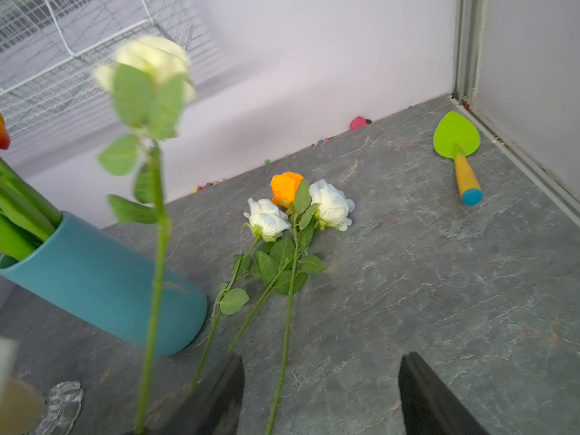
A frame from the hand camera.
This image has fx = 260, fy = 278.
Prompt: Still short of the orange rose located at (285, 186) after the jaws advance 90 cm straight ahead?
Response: No.

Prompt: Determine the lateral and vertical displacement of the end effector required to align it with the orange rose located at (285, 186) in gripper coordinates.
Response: 2.3 in to the left, 2.2 in down.

